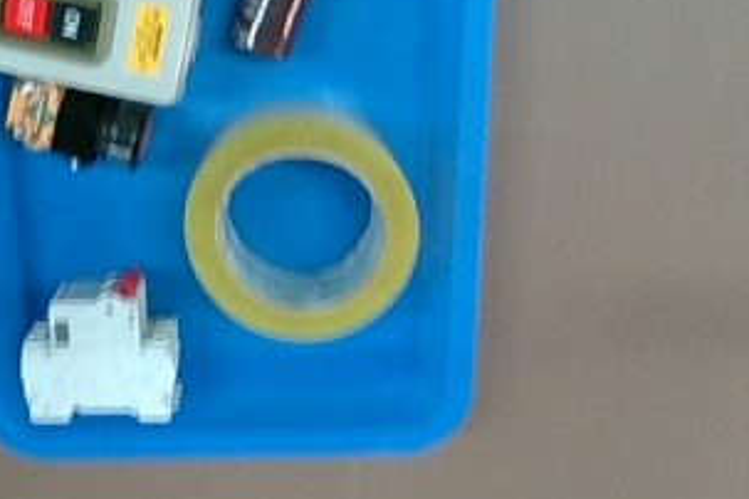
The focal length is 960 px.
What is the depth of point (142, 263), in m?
0.514
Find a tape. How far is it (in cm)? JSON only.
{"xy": [280, 302], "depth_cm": 48.5}
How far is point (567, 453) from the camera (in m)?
0.551
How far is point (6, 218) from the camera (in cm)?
49.3
